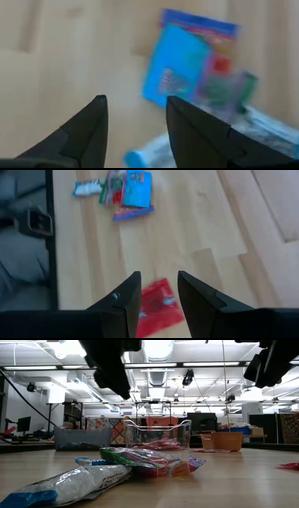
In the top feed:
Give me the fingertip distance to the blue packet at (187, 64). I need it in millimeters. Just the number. 117
